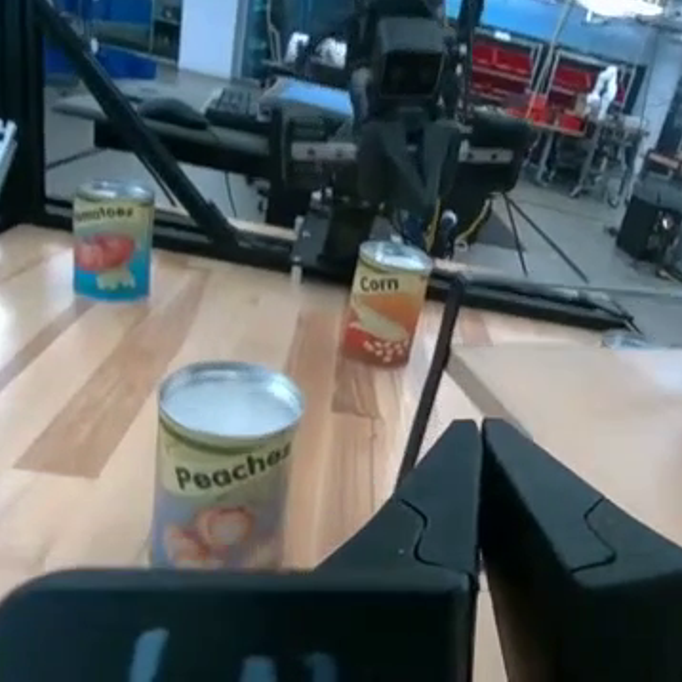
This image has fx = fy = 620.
[request] In a top-bottom mirrored copy of this photo, which side shows the silver lid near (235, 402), left or right?
[reply] Left
[request] Hooking the silver lid and towing it rightward across the picture would take it which way, toward the centre or away from the centre?
[reply] Toward the centre
